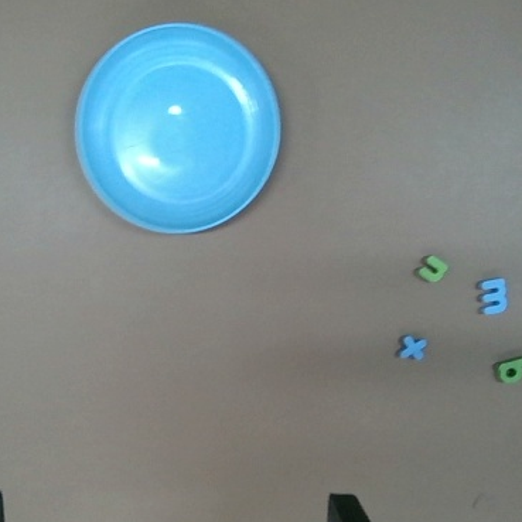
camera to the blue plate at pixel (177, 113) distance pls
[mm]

About 555 mm.

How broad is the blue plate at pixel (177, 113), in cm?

20.0 cm or so.

